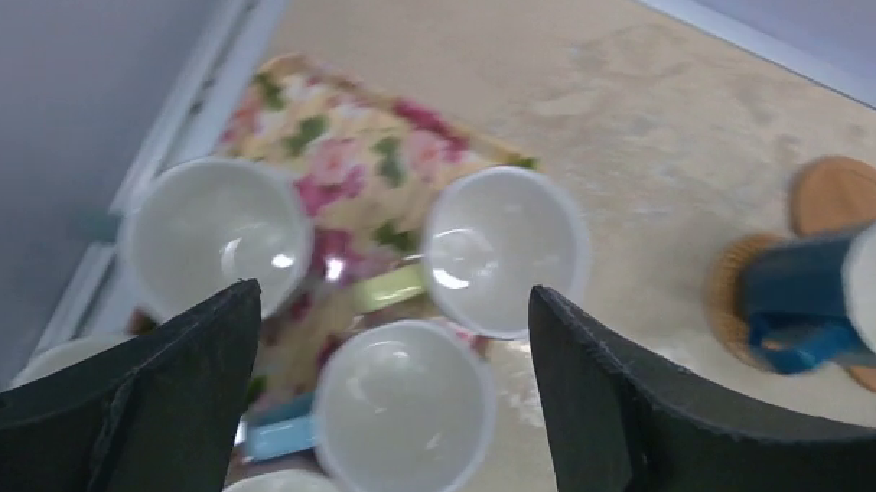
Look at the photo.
1. Is the gripper's right side, from the camera's view, the side facing the dark blue cup?
[A] yes
[B] no
A
2. Would a gripper starting at the right edge of the image have less or more risk of hitting the dark blue cup than one at the left edge?
[A] less
[B] more
B
